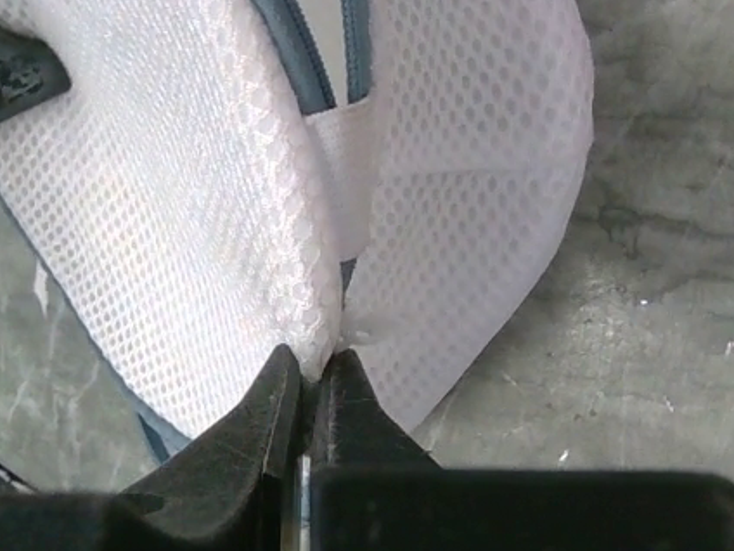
Along the optical axis, the surface at column 57, row 238 lies beyond the surface at column 568, row 259 by 31 millimetres.
Along the optical axis, the surface at column 70, row 132 lies beyond the surface at column 506, row 162 by 49 millimetres.
Along the optical axis, the surface at column 64, row 361 lies beyond the surface at column 302, row 316 by 196 millimetres.
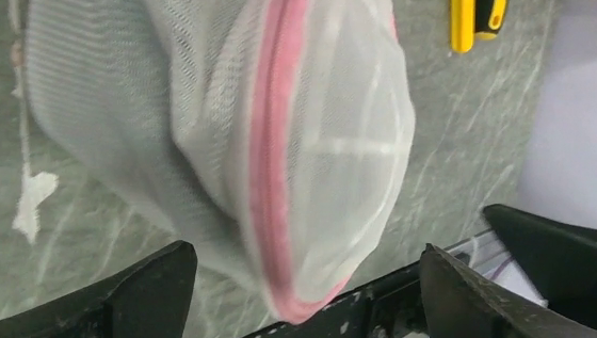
Along the optical axis, the surface at column 456, row 154 lies beyond the surface at column 277, row 54 by 354 millimetres.
Along the optical axis, the surface at column 456, row 38 lies beyond the surface at column 399, row 4 by 55 millimetres.
Along the optical axis, the surface at column 426, row 234 lies beyond the surface at column 424, row 30 by 101 millimetres.
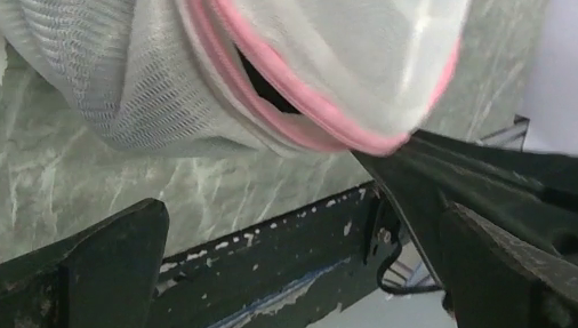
Along the optical axis, the surface at column 526, row 222 lies beyond the surface at column 159, row 14 by 40 millimetres.
Along the optical axis, the surface at column 467, row 178 lies beyond the surface at column 75, row 49 by 35 millimetres.
